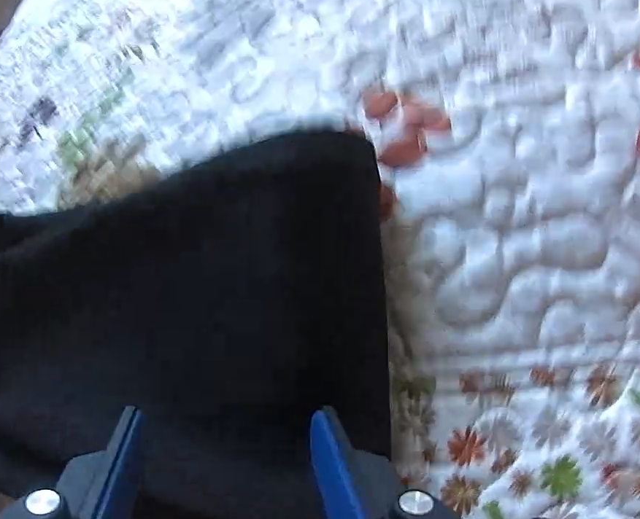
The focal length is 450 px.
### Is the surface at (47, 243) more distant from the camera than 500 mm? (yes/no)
No.

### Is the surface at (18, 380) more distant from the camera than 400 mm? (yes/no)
No.

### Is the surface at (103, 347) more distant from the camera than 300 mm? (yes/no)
No.

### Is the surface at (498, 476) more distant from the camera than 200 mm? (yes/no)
No.

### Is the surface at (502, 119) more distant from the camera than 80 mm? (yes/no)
Yes.

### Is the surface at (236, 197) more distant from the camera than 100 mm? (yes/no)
Yes.

